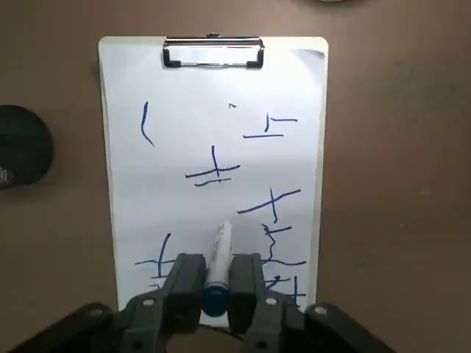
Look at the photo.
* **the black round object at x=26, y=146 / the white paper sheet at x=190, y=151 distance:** 5.9 inches.
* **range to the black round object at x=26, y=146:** 10.3 inches.
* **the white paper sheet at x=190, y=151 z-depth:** 11.4 inches.
